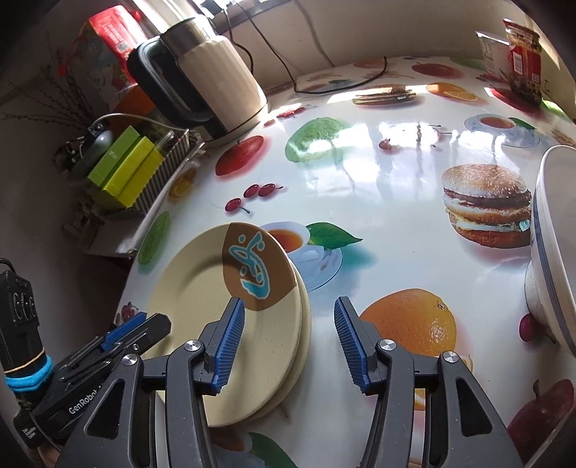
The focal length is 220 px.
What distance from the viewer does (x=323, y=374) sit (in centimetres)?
11.5

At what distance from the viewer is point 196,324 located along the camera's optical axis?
148 mm

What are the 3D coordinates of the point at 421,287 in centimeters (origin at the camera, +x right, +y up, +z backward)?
(8.1, -2.6, -11.4)

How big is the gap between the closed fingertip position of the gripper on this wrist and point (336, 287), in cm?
3.3

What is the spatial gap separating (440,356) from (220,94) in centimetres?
38.3

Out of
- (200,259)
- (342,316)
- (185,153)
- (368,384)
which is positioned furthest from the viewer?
(185,153)

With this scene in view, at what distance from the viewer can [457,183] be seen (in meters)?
0.13

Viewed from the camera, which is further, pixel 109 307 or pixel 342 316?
pixel 109 307

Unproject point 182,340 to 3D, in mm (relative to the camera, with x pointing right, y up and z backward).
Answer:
(-81, -75, -146)

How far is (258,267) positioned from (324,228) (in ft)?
0.20

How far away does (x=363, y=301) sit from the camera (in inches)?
5.03

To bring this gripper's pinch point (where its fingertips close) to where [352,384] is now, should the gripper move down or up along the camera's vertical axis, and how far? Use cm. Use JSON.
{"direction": "down", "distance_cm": 4.4}

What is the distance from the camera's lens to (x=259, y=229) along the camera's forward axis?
14.7 cm

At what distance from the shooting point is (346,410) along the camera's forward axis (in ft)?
0.32

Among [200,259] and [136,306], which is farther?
[136,306]

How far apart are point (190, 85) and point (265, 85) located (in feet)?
0.92

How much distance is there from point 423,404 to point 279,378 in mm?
82

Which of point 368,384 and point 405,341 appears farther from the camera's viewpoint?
point 405,341

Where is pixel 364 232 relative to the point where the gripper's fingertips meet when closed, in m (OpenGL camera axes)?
(0.053, 0.045, -0.022)

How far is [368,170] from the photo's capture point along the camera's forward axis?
0.18 metres

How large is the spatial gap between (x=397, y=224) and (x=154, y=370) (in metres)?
0.16

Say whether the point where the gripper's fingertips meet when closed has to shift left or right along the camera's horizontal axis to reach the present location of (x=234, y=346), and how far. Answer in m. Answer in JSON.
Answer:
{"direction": "left", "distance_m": 0.026}

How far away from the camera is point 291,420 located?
0.346ft

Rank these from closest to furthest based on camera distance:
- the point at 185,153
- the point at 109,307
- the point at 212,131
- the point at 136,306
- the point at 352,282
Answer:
the point at 352,282, the point at 136,306, the point at 212,131, the point at 185,153, the point at 109,307

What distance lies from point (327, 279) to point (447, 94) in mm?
297

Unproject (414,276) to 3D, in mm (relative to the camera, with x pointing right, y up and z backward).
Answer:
(78, -20, -119)

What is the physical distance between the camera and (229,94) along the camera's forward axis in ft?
0.92
